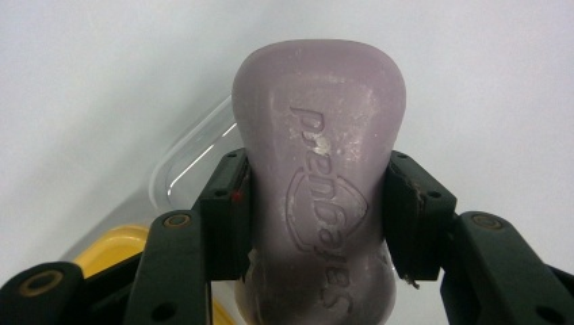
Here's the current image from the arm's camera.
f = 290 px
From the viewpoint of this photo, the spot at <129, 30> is 6.8in away.
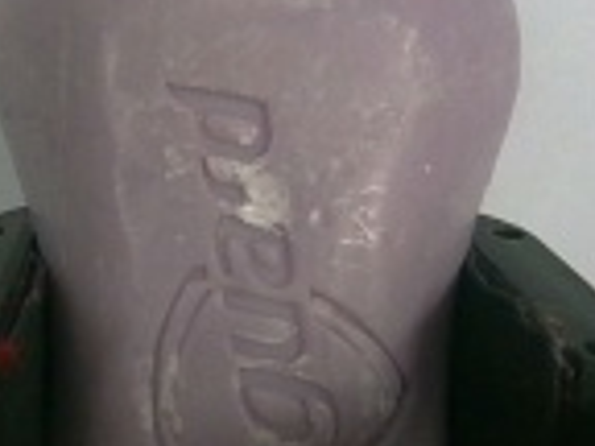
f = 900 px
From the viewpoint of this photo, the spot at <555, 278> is 3.3in away.
